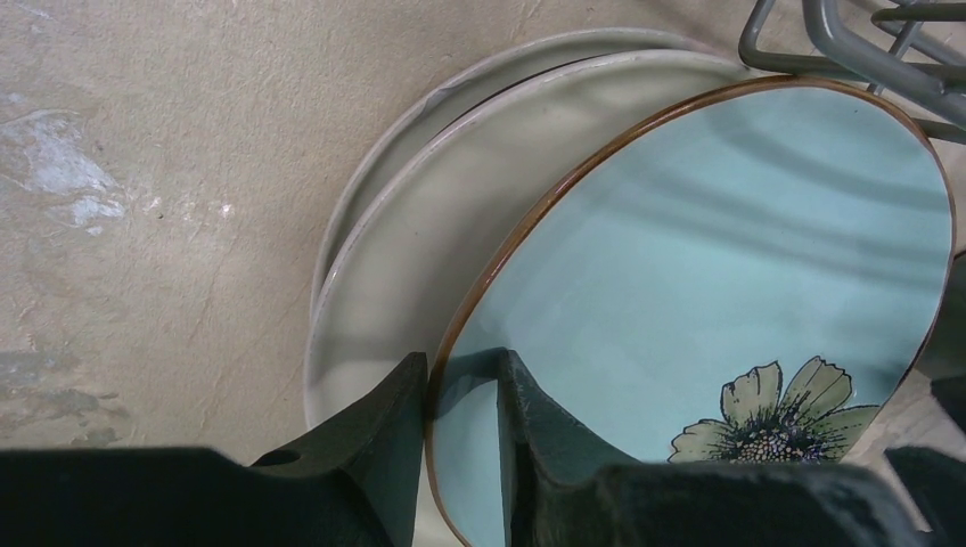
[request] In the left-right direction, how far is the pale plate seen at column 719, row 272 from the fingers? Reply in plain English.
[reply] Close to 84 mm to the right.
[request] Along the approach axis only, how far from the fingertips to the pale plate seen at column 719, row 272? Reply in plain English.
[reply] Approximately 30 mm.
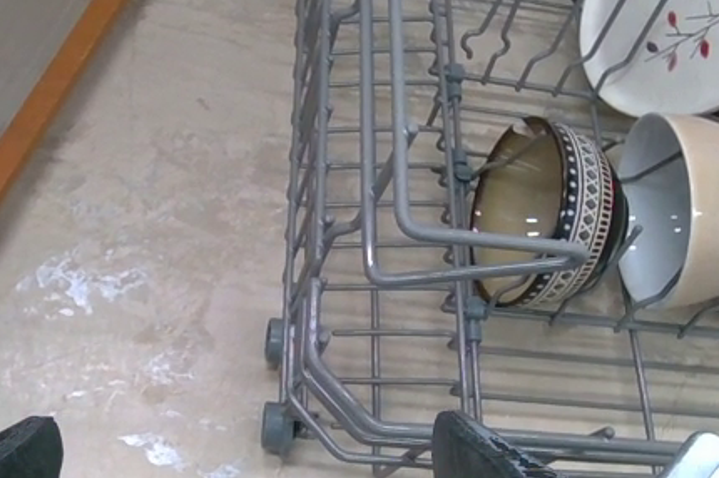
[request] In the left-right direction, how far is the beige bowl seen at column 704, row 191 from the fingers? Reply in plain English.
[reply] Close to 222 mm to the right.
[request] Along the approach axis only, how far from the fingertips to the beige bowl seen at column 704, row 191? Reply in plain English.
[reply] Approximately 208 mm.
